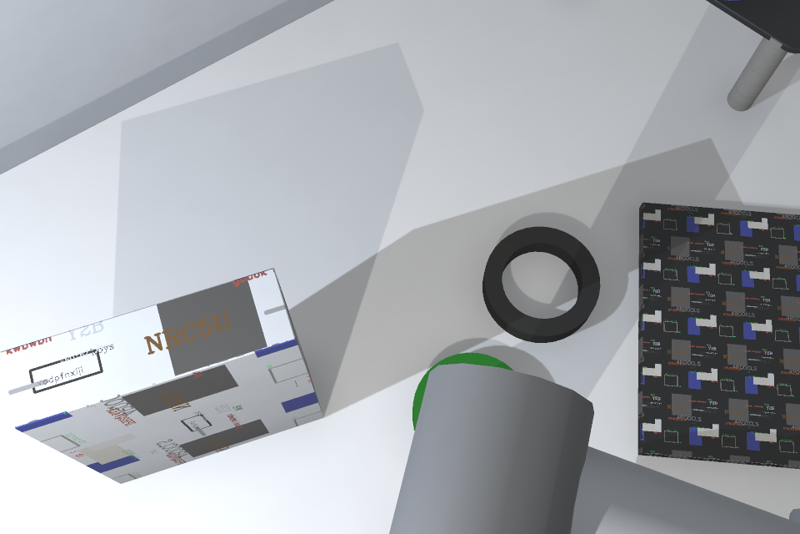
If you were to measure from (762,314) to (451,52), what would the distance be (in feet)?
1.351

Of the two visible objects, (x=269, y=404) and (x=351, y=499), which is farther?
(x=351, y=499)

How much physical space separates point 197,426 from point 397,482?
202 millimetres

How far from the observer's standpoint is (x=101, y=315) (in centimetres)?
96.0

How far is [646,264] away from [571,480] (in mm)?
627

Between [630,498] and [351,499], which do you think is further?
[351,499]

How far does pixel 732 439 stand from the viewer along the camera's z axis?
0.907 meters

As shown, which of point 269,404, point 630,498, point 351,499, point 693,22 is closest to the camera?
point 630,498

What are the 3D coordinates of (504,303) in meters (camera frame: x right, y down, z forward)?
(0.098, 0.034, 0.940)

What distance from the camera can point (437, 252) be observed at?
0.983 meters

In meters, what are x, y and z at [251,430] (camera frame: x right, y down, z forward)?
(-0.131, 0.144, 0.880)

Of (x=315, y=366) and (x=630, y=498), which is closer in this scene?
(x=630, y=498)

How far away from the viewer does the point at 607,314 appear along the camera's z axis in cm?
96.1

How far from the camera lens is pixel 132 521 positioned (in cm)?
89.5

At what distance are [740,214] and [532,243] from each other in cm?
21.0

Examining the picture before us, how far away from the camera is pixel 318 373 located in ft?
3.087

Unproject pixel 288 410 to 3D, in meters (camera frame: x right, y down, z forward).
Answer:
(-0.095, 0.123, 0.856)

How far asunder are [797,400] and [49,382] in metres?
0.652

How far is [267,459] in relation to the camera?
914 millimetres

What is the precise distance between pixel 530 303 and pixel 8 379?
1.608 feet

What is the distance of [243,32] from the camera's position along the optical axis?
1166 mm

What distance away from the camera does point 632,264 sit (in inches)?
38.53

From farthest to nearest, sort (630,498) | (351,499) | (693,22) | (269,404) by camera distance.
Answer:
(693,22), (351,499), (269,404), (630,498)
